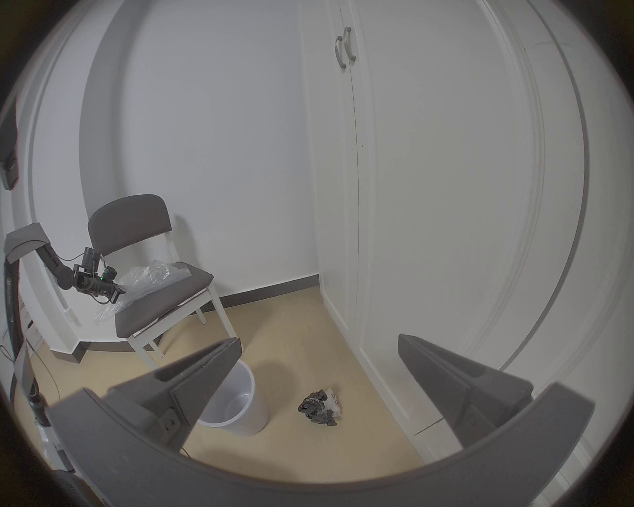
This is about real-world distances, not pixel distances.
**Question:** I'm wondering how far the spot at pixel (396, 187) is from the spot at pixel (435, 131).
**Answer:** Roughly 11.7 cm in a straight line.

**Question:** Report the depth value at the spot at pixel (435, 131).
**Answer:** It's about 16.8 cm away.

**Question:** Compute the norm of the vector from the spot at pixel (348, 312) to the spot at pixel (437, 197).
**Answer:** Somewhere around 53.1 cm.

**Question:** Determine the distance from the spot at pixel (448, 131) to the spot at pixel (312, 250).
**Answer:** Straight line: 97.1 cm.

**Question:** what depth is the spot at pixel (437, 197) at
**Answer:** Its depth is about 20.3 cm.

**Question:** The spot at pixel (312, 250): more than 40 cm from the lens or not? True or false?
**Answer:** true

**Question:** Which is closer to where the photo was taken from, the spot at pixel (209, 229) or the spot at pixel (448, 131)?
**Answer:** The spot at pixel (448, 131) is closer to the camera.

